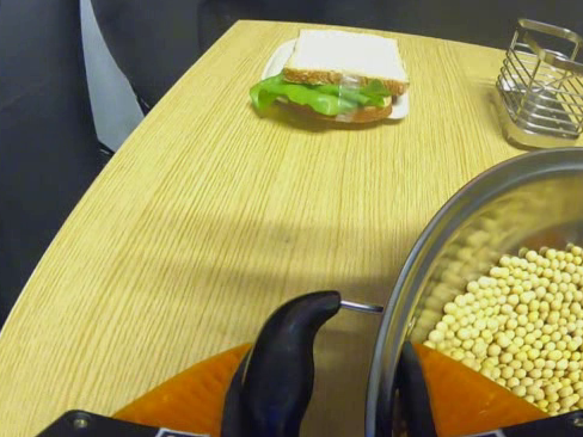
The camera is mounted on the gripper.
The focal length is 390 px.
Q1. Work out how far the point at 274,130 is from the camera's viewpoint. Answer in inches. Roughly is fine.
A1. About 12 in.

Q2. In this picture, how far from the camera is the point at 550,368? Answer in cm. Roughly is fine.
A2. About 15 cm.

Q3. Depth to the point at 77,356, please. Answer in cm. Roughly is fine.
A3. About 18 cm.

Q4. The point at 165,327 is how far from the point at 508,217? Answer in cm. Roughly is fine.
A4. About 20 cm.

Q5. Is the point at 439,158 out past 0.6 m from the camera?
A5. Nope.

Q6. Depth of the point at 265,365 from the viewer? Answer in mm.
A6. About 115 mm.

